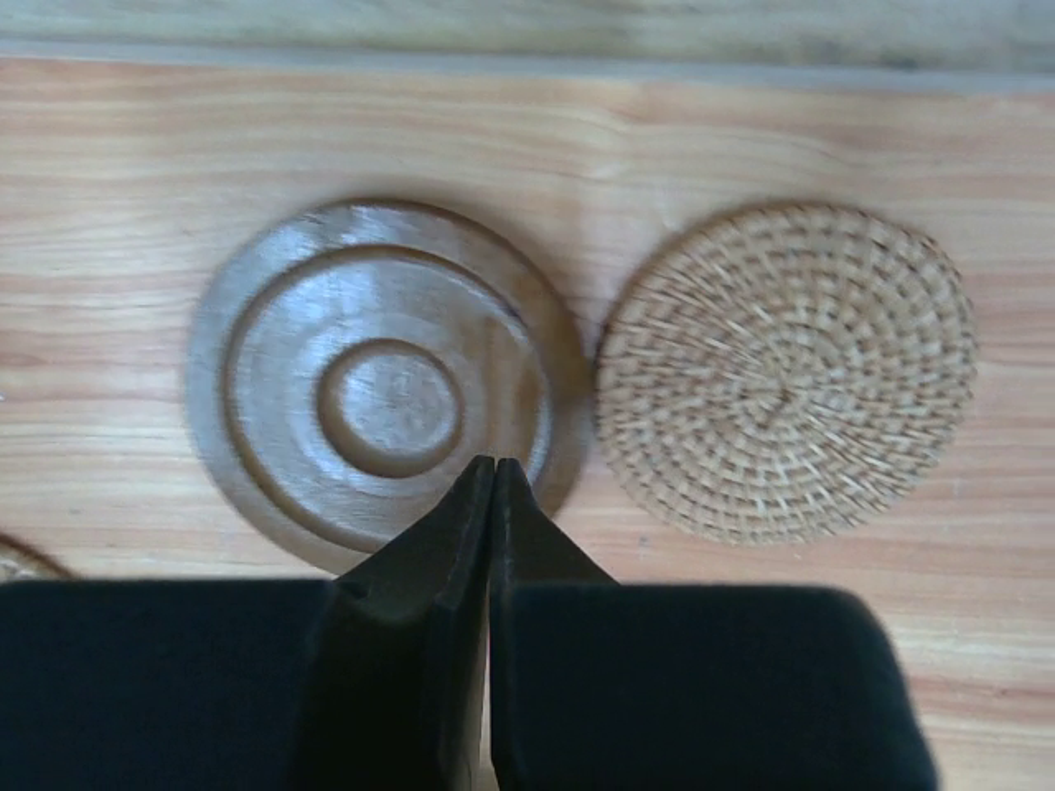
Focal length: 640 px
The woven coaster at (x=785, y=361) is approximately 10cm in width.
